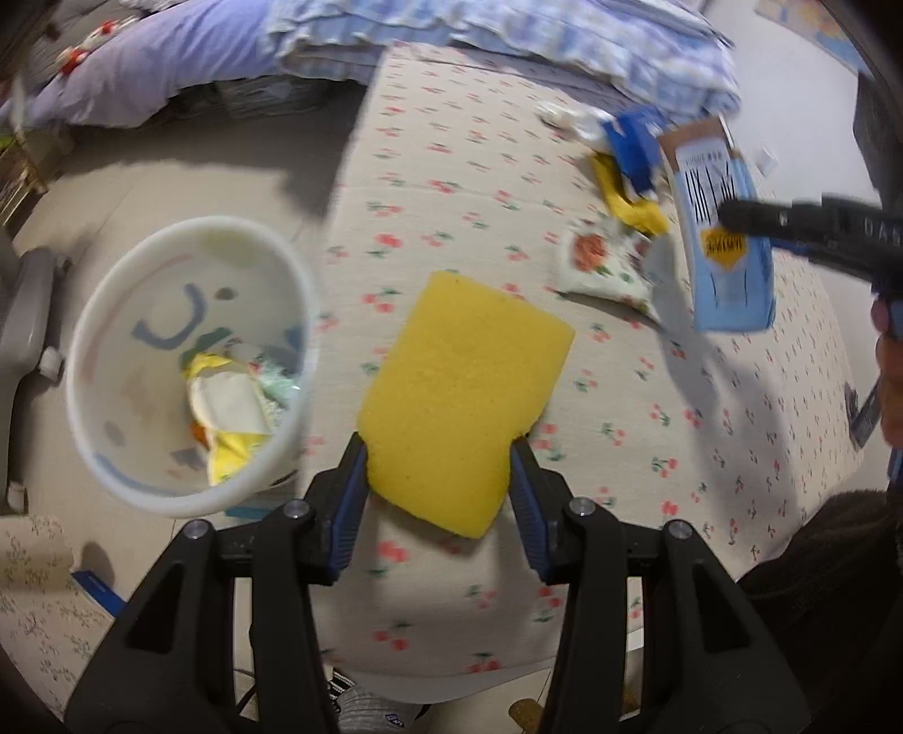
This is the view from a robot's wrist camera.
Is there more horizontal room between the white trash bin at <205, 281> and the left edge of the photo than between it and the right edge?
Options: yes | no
no

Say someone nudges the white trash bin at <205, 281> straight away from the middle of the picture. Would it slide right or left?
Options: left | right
left

